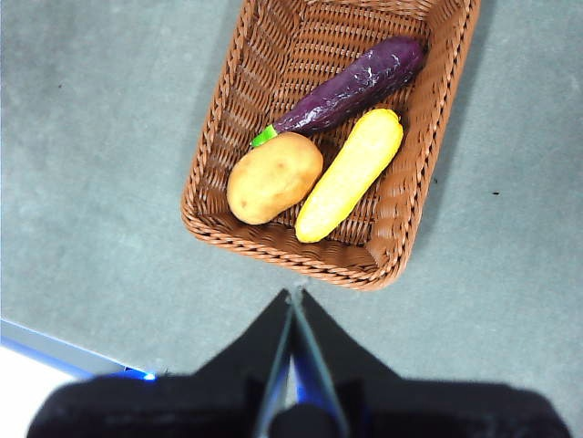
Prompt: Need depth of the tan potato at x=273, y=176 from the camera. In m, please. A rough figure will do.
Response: 0.34 m

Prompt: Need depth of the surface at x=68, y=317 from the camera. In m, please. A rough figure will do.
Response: 0.42 m

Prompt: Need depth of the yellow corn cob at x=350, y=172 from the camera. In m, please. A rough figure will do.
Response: 0.35 m

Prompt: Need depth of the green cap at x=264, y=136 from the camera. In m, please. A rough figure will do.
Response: 0.38 m

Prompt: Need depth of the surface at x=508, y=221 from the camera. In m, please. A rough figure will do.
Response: 0.37 m

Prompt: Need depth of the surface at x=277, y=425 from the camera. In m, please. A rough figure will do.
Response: 0.07 m

